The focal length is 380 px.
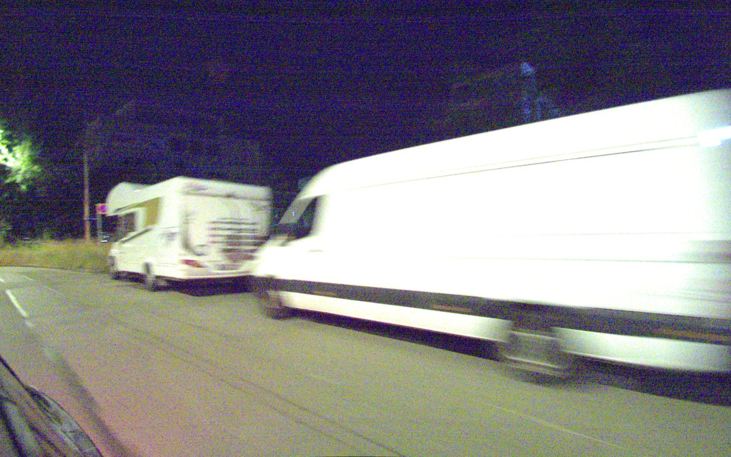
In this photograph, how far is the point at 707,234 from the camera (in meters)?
2.90

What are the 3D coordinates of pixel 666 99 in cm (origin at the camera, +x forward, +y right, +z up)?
(325, 262, 106)

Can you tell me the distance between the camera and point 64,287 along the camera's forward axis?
34.0 ft

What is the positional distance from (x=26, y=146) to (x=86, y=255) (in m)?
13.2

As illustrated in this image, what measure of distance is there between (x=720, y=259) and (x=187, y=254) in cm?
872

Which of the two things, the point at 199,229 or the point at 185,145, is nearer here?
the point at 199,229

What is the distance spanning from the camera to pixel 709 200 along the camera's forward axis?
2912mm

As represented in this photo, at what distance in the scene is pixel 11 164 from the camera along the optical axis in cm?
2389

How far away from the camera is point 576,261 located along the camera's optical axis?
3448 millimetres

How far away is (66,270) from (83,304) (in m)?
10.2

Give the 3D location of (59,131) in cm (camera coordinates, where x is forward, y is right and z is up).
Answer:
(2926, -2316, 715)

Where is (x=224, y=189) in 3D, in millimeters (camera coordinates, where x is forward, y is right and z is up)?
(9258, -3294, 903)

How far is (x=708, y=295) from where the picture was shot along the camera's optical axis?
2861 millimetres

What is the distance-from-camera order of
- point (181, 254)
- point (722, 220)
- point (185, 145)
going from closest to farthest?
point (722, 220) < point (181, 254) < point (185, 145)

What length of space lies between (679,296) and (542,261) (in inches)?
40.4

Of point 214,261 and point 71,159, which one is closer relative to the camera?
point 214,261

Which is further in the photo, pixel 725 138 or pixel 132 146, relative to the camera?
pixel 132 146

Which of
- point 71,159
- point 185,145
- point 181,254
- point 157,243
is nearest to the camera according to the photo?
point 181,254

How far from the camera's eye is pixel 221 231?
912cm

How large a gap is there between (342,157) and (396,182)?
1.03 m

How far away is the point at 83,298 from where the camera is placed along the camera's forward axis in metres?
8.50

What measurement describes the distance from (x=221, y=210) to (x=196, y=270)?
148 cm

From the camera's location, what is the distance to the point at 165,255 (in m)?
9.08
